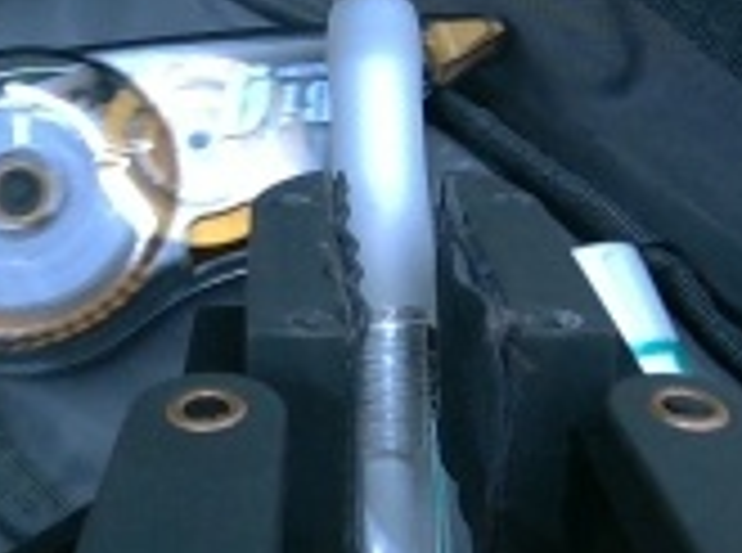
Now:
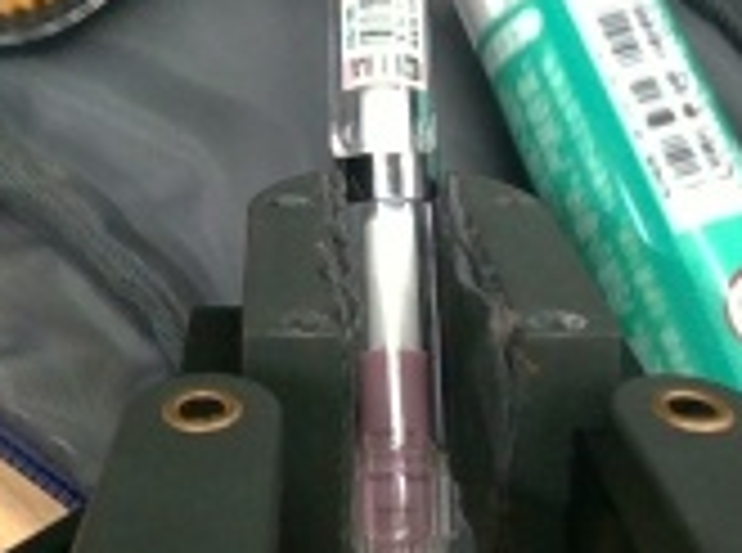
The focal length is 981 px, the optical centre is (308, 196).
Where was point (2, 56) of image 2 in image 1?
[32, 381]
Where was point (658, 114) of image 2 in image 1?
hidden
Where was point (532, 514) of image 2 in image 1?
on the gripper
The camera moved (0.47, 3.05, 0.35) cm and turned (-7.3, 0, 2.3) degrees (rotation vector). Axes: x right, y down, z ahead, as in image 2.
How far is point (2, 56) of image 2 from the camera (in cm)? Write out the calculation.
Same point in image 1: (32, 381)
Lens distortion: small
Without the rotation = (32, 381) rotated by (7.3, 0, -2.3) degrees = (42, 265)
Parallax in y = 265 - 56 = 209 px
Pixels from centre = 265 - 196 = 69 px
Depth = (focal length × move down - pixels from centre × move ahead) / parallax = (981 × 3.05 - 69 × 0.35) / 209 = (2992.05 - 24.15) / 209 = 2967.9 / 209 = 14.2 cm
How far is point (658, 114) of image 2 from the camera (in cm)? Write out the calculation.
Same point in image 1: hidden, so can't triangulate
Depth by eye ≈ 11.3 cm
